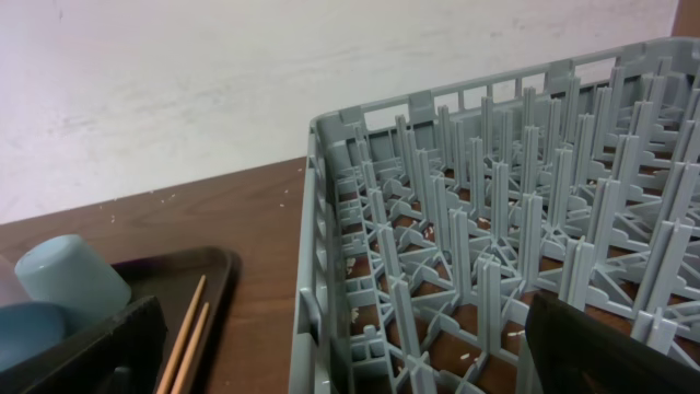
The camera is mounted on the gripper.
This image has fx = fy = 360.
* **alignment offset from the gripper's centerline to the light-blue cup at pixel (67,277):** 261 mm to the left and 133 mm down
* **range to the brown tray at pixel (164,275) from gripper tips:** 378 mm
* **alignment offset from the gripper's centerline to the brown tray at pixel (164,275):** 211 mm to the left and 180 mm down
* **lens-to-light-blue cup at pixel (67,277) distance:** 326 mm
